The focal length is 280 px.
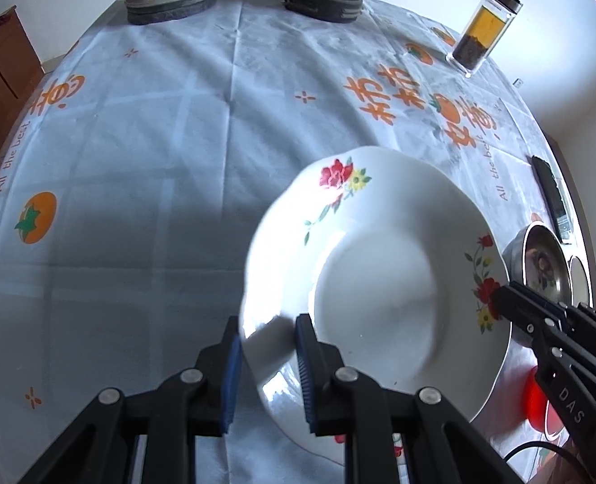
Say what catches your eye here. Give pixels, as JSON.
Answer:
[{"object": "steel bowl", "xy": [541, 261]}]

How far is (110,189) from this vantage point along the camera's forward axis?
0.635 ft

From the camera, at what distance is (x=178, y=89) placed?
9.52 inches

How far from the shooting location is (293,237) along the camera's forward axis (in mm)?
133

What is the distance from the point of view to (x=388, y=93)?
0.298m

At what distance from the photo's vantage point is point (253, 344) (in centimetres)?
10.6

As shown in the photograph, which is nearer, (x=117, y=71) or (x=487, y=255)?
(x=487, y=255)

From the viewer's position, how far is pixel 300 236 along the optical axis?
13.6 centimetres

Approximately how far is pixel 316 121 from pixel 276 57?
0.392ft

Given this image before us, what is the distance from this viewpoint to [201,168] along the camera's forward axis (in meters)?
0.215

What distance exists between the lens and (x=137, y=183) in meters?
0.200

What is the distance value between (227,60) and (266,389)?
33.2 centimetres

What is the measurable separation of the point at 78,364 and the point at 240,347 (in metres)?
0.156

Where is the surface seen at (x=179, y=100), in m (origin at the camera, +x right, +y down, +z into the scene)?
(-0.118, -0.148, 0.237)

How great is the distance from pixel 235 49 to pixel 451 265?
0.334 m

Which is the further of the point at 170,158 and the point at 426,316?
the point at 170,158

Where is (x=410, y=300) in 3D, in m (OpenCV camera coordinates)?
(0.070, 0.035, 0.158)

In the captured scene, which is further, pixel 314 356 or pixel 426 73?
pixel 426 73
